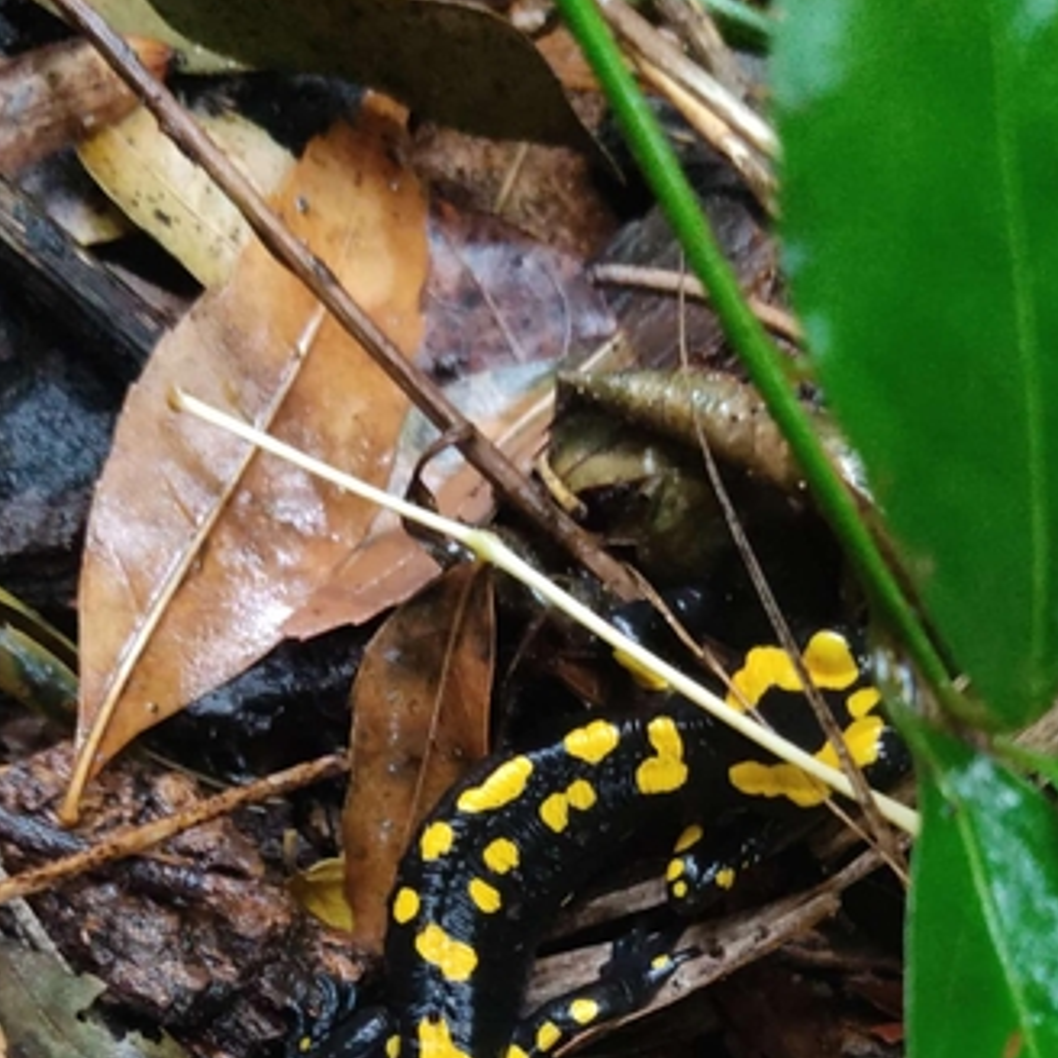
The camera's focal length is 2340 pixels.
How wide does the dry brown leaf at pixel [220, 495] measure (millimetres)? Answer: About 38 mm
I need the length of the dry brown leaf at pixel [220, 495]. [millimetres] Answer: About 108 mm
